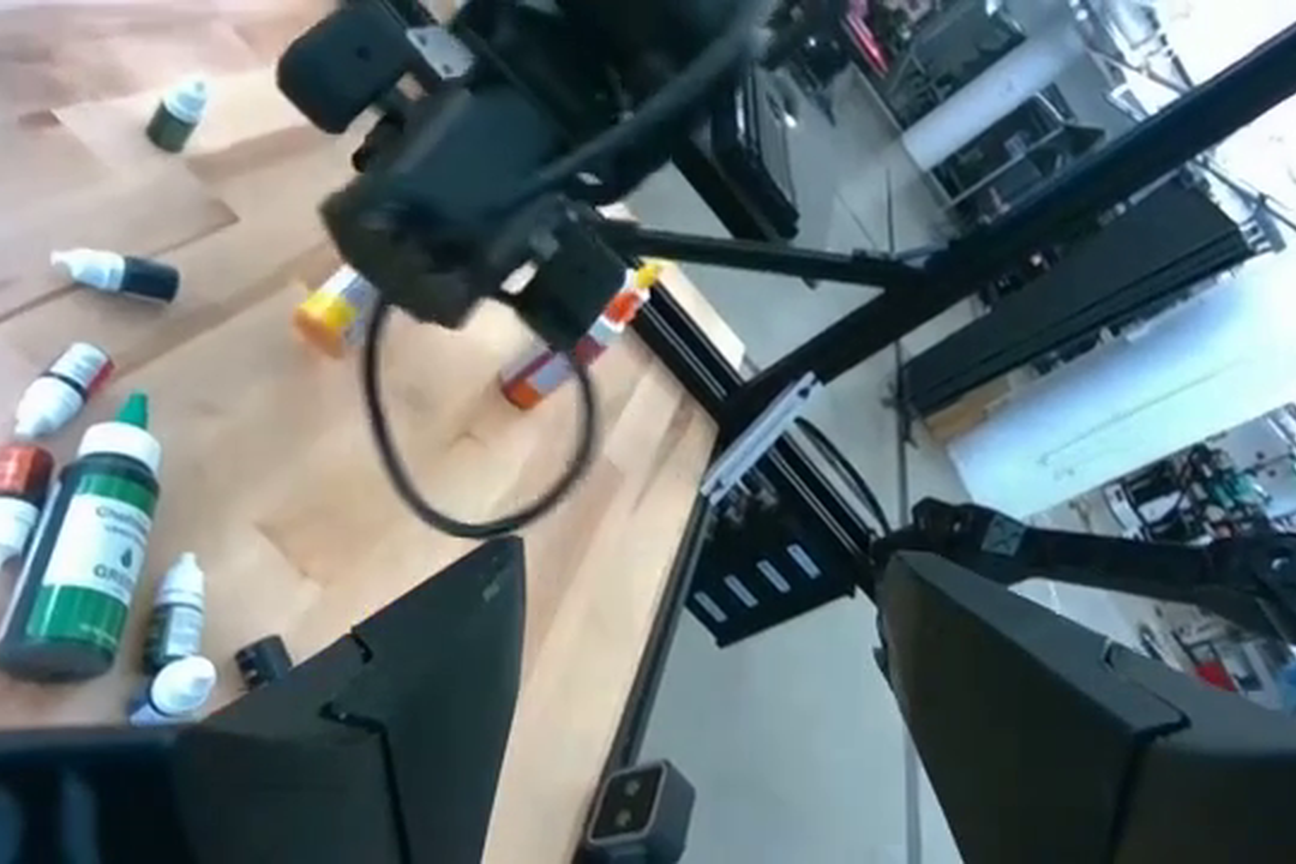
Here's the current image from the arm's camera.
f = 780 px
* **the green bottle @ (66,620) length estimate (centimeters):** 11.9
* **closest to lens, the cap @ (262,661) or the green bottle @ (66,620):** green bottle
